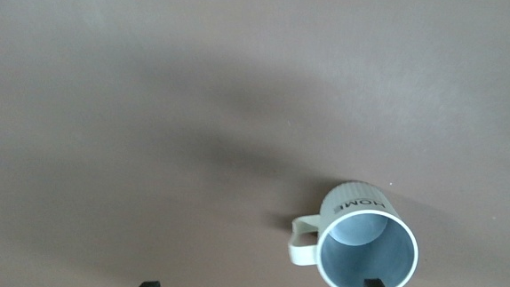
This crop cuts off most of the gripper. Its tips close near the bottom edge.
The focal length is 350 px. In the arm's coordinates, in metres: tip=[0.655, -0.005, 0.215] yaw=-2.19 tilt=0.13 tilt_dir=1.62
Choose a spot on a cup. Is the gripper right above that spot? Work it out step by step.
Cup: pixel (364, 243)
Going straight down, the gripper lands at: (295, 175)
Error right in the picture ≈ 0.076 m
Error up in the picture ≈ -0.074 m
Picture right, in the arm's axes = (cos(yaw), sin(yaw)) = (cos(-2.19), sin(-2.19)) = (-0.580, -0.814)
Picture up, in the arm's axes = (-sin(yaw), cos(yaw)) = (0.814, -0.580)
Move = error right * picture right + error up * picture up = 0.076 * (-0.580, -0.814) + (-0.074) * (0.814, -0.580) = (-0.104, -0.019) m
Goal = tip + move = (0.655, -0.005) + (-0.104, -0.019) = (0.551, -0.024) m
Distance to move = sqrt((-0.104)^2 + (-0.019)^2) = 0.106 m
Lined up (within 0.02 m)? 0.106 >= 0.02, so no
